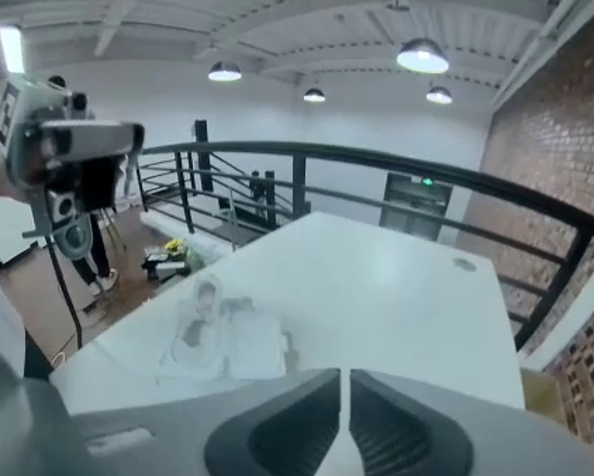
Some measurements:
**Compute the depth of the spot at (231, 142) in camera coordinates. (in m)**
1.46 m.

**In this image, which is closer: the spot at (486, 88) or the spot at (321, 261)?**
The spot at (321, 261).

**What's the 3D distance the spot at (506, 328) to the spot at (434, 138) in m?**
5.96 m.

**Based on this photo, what's the distance between the spot at (504, 135) and the spot at (231, 142) in m?**
4.10 m.

**Work out which of the spot at (228, 268) and the spot at (506, 328) is closer to the camera.**
The spot at (506, 328).

**Estimate the camera's range to the spot at (434, 138). (in m)**
4.53 m.

**how far away is the spot at (504, 135) from the camera in this shot
(in m)**
2.37 m.

